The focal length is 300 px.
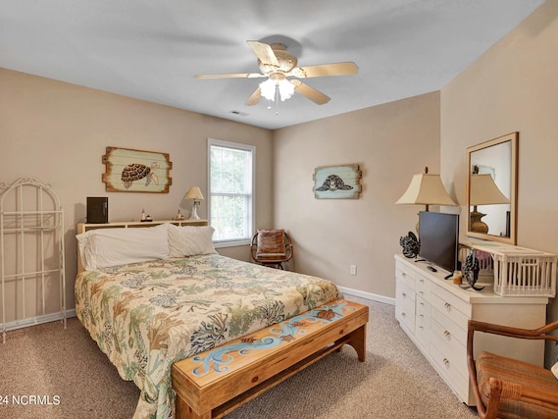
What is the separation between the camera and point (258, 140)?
5.14 meters

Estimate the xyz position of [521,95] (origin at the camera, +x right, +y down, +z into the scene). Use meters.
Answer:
(1.72, -0.81, 2.08)

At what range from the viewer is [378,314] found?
350 centimetres

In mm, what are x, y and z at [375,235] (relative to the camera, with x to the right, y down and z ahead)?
(1288, 354, 3977)

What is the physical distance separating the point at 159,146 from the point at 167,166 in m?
0.27

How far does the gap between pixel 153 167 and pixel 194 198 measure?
2.16ft

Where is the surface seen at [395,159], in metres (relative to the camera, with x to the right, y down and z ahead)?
(1.48, -0.63, 3.76)

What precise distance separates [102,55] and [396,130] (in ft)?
10.6

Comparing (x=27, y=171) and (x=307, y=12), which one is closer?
(x=307, y=12)

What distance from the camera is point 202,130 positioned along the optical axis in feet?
14.6

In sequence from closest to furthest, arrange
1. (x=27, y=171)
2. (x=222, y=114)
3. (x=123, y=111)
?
(x=27, y=171) < (x=123, y=111) < (x=222, y=114)

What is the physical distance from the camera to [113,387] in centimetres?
213

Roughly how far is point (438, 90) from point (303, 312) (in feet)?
9.44

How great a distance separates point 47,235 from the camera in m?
3.26

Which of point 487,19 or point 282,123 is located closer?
point 487,19

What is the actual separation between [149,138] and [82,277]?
6.20 feet

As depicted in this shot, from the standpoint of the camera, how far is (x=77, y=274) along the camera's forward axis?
3256mm

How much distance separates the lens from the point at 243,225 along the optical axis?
200 inches

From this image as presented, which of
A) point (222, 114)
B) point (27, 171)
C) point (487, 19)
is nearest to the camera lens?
point (487, 19)

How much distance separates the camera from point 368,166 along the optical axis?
403cm

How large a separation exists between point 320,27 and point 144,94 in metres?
2.39

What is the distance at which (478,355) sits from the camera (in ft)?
6.09

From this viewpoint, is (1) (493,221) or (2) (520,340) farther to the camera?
(1) (493,221)
